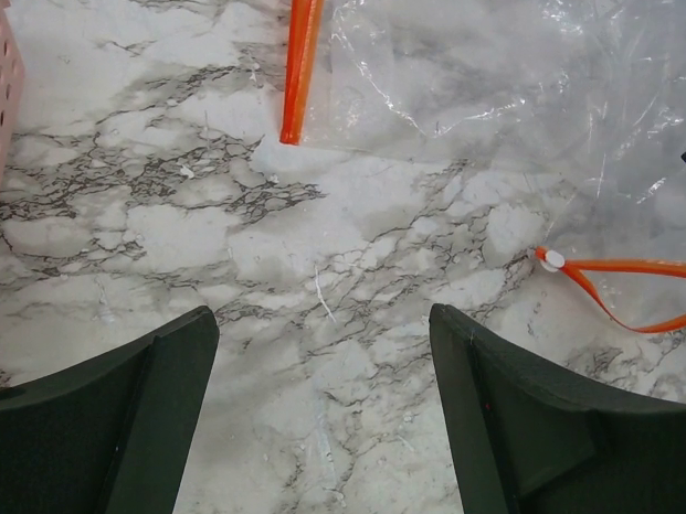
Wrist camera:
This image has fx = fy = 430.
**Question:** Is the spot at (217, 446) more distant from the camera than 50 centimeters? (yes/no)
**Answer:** no

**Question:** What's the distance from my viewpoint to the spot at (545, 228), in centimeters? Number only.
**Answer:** 38.2

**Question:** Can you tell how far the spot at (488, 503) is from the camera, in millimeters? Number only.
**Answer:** 95

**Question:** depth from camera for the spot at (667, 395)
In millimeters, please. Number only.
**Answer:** 400

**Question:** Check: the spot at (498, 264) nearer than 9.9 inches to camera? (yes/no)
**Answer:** no

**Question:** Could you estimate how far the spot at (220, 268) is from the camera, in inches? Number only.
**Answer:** 10.4

